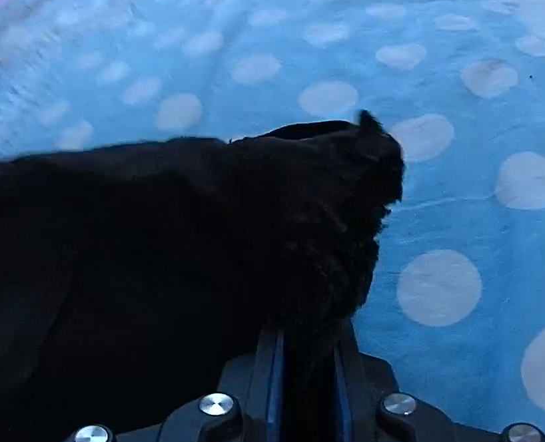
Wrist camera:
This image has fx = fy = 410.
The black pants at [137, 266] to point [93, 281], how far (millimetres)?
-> 17 millimetres
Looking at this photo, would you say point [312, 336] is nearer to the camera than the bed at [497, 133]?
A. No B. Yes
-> B
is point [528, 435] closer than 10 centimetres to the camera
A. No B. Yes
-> B
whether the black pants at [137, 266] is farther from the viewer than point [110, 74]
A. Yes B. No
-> B
